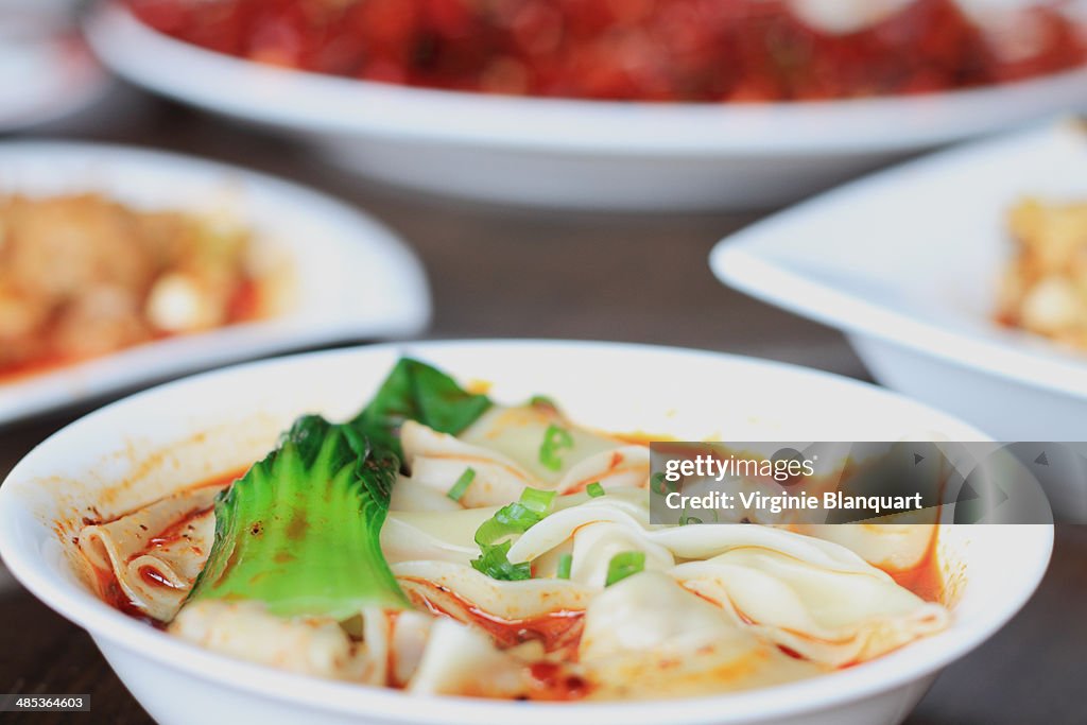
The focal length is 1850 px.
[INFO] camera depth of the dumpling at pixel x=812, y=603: 31.1 cm.
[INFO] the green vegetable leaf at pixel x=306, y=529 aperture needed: 3.6 cm.
